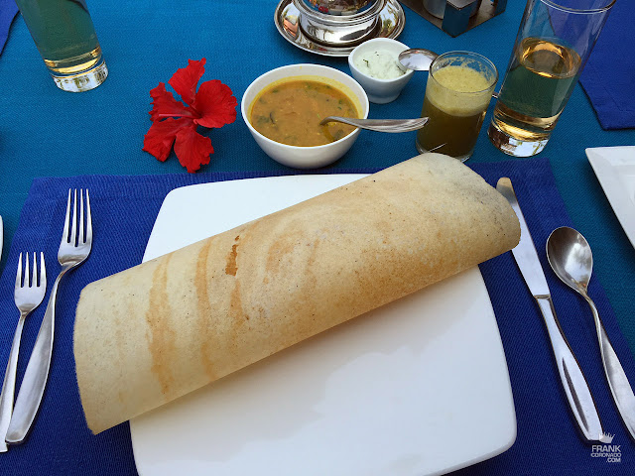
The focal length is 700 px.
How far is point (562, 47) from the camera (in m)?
0.575
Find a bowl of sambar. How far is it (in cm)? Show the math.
Position in the image: (303, 112)
Endpoints: (242, 115), (367, 112)
Size in pixels = √((367 - 242)² + (115 - 112)²) = 125 px
Actual size ≈ 10.9 cm
Distance from the camera = focal length · actual size / size in pixels = 700 · 10.9 / 125 = 61.0 cm
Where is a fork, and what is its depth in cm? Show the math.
Position in the image: (45, 335)
Endpoints: (15, 442), (86, 190)
Size in pixels = √((86 - 15)² + (442 - 190)²) = 262 px
Actual size ≈ 18.5 cm
Distance from the camera = focal length · actual size / size in pixels = 700 · 18.5 / 262 = 49.4 cm
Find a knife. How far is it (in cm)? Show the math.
Position in the image: (554, 327)
Endpoints: (500, 178), (595, 440)
Size in pixels = √((595 - 500)² + (440 - 178)²) = 279 px
Actual size ≈ 20.0 cm
Distance from the camera = focal length · actual size / size in pixels = 700 · 20.0 / 279 = 50.2 cm
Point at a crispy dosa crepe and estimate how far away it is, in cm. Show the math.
Position in the image: (280, 282)
Endpoints: (77, 368), (497, 192)
Size in pixels = √((497 - 77)² + (368 - 192)²) = 455 px
Actual size ≈ 30.3 cm
Distance from the camera = focal length · actual size / size in pixels = 700 · 30.3 / 455 = 46.6 cm
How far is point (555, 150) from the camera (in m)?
0.636
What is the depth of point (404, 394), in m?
0.459
